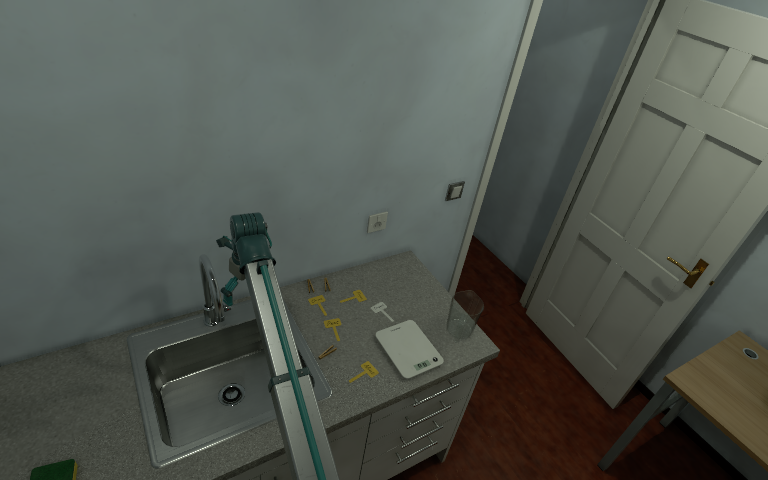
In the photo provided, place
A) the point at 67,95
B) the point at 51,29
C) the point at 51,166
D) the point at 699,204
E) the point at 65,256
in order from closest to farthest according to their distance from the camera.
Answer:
the point at 51,29
the point at 67,95
the point at 51,166
the point at 65,256
the point at 699,204

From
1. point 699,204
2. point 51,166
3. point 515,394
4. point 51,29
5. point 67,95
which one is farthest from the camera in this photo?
point 515,394

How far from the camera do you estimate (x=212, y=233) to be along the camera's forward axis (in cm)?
153.8

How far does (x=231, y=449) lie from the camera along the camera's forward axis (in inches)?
52.04

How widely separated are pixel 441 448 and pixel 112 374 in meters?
1.434

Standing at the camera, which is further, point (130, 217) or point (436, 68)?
point (436, 68)

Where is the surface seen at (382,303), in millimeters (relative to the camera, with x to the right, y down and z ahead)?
(-6, 250, 1839)

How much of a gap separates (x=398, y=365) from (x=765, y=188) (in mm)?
1558

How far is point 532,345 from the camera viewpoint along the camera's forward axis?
297.6 cm

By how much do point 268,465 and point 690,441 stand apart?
7.762 feet

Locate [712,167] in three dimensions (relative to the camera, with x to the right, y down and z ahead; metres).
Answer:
(1.378, -0.304, 1.960)

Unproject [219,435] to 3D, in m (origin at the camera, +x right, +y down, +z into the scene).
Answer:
(-0.474, 0.564, 1.347)

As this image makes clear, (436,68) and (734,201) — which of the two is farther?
(734,201)

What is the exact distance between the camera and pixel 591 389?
2761 millimetres

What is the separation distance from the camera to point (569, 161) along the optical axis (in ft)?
9.395

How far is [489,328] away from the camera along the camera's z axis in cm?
304.6

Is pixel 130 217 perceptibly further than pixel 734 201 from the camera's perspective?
No

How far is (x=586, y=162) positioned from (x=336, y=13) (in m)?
1.757

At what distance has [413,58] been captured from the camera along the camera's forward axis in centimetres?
152.9

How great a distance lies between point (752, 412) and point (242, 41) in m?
2.272

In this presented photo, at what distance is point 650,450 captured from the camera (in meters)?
2.495

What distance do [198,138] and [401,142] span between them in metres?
0.712

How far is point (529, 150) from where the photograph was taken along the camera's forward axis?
3.118 metres
